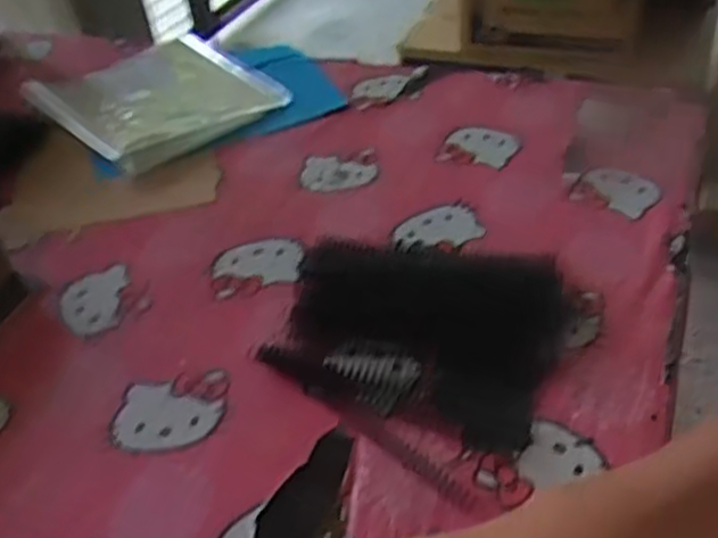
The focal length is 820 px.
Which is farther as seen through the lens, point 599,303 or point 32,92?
point 32,92

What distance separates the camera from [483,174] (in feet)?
2.562

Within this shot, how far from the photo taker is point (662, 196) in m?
0.721

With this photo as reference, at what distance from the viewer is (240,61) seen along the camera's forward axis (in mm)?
992

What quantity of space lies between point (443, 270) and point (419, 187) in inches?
5.51

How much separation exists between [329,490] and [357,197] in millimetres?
332

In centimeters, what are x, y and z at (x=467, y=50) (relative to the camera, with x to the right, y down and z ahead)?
(27.0, -54.6, 203.2)

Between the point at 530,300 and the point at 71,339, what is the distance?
37.1 cm

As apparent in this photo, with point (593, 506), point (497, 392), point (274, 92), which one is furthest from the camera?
point (274, 92)

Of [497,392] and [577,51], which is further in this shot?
[577,51]

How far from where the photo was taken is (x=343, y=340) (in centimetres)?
62.0

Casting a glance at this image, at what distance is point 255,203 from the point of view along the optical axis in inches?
30.89

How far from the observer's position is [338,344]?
61.8cm

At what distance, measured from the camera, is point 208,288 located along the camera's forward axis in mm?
700

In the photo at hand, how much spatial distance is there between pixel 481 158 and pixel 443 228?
120 millimetres

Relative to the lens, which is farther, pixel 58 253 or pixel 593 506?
pixel 58 253

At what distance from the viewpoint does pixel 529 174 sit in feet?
2.535

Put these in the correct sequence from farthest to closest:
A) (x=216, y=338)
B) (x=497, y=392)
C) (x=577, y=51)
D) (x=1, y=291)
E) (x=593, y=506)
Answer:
1. (x=577, y=51)
2. (x=1, y=291)
3. (x=216, y=338)
4. (x=497, y=392)
5. (x=593, y=506)

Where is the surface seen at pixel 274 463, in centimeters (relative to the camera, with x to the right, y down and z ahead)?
(-5.6, 13.1, 55.7)

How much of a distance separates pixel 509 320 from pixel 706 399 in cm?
118.6

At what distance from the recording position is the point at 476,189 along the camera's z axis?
759mm

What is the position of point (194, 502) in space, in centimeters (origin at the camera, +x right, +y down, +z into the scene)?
(-10.7, 15.2, 54.5)

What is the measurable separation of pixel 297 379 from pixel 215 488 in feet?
0.325
